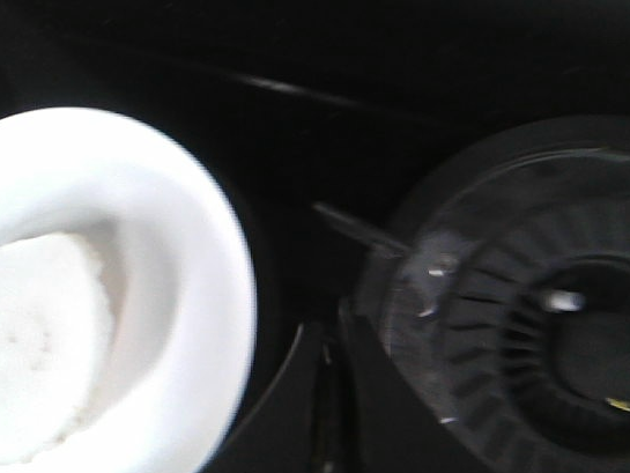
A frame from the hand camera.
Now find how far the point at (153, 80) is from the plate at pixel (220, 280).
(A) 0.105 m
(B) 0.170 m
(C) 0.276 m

A

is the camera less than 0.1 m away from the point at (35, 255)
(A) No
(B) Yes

A

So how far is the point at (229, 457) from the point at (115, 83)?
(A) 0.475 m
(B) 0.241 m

B

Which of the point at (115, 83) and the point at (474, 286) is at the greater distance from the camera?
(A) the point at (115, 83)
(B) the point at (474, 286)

A

